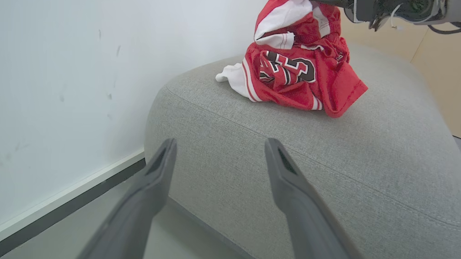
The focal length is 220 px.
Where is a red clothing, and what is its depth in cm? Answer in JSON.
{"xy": [296, 73], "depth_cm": 31.3}
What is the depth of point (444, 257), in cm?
24.0
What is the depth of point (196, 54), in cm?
63.9
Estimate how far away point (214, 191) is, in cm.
37.3
